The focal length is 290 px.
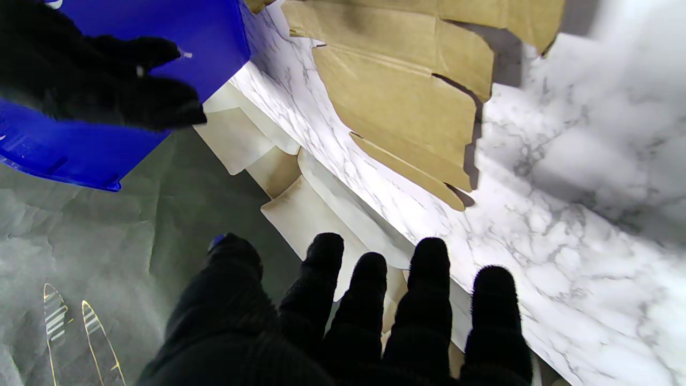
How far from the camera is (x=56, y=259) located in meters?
0.721

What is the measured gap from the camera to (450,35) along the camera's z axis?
0.139m

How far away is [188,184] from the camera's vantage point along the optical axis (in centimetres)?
76.8

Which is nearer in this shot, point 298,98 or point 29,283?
point 298,98

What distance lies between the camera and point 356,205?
2.348 feet

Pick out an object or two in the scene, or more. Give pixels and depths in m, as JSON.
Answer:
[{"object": "bin", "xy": [107, 133], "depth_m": 0.290}, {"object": "cardboard", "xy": [397, 91], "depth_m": 0.201}]

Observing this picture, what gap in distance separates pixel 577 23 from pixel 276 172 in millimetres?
754

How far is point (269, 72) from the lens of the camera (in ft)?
1.256

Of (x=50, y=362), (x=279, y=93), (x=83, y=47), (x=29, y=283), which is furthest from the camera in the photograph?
(x=29, y=283)

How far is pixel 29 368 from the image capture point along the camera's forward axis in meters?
0.620

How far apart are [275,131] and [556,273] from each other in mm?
718

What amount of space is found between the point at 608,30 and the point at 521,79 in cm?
3.6

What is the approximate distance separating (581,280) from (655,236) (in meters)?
0.076

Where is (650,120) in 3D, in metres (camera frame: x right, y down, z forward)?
(0.111, -0.030, 0.101)

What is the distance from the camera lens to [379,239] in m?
0.711

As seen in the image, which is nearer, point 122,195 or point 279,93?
point 279,93

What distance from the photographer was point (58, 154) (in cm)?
25.8

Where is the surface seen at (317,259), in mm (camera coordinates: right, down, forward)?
(-9, 25, 133)
